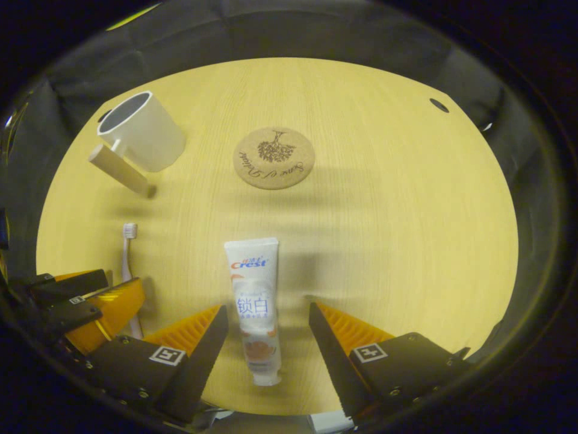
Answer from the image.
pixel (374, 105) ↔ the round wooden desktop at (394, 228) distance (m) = 0.24
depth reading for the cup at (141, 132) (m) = 0.14
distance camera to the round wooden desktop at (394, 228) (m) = 0.19
